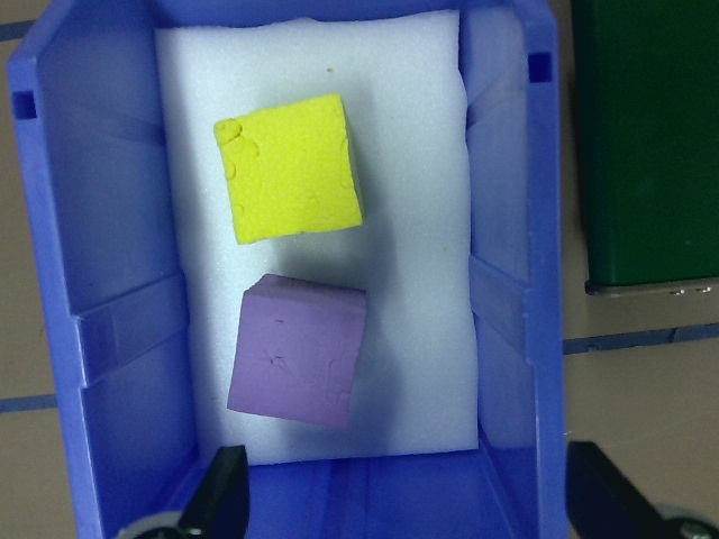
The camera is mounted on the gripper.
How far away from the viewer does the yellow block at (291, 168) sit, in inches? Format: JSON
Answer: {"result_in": 9.0}
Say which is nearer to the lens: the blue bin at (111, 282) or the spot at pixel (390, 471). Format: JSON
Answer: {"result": "blue bin at (111, 282)"}
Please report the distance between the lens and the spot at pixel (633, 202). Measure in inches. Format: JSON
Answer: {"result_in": 10.1}
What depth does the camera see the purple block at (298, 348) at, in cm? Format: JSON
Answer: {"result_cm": 24.5}
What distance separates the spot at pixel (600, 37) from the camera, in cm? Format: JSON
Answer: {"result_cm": 25.1}
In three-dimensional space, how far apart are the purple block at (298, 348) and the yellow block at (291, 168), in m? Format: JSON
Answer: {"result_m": 0.083}
